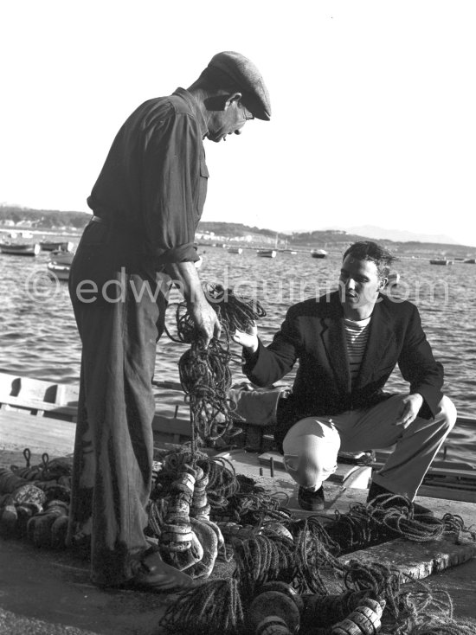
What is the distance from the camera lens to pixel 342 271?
487cm

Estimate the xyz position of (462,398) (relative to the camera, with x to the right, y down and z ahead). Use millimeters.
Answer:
(6209, 2237, 20578)

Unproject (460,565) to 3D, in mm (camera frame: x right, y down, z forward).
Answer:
(1173, 1305, 3918)

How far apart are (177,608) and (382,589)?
0.86 meters

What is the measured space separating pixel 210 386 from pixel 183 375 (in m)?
0.15

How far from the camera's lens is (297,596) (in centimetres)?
307

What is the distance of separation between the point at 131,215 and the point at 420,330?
8.14ft

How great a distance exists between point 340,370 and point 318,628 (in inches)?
82.5

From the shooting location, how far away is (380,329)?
16.0ft

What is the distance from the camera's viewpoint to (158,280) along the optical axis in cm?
340

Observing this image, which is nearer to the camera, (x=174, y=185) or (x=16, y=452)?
(x=174, y=185)

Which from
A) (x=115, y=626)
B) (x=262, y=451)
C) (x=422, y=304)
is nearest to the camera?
(x=115, y=626)

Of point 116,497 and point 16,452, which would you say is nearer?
point 116,497

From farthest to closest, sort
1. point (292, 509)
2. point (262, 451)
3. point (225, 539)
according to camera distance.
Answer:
point (262, 451)
point (292, 509)
point (225, 539)

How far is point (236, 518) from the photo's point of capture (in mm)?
4230

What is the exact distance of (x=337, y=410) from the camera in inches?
194

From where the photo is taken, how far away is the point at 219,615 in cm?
291

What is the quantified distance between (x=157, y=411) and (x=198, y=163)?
1118cm

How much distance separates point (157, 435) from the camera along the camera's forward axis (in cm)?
943

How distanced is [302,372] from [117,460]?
195 centimetres

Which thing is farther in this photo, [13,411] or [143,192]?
[13,411]

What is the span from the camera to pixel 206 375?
367 centimetres

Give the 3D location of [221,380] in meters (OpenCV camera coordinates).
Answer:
(-0.08, 0.31, 3.70)
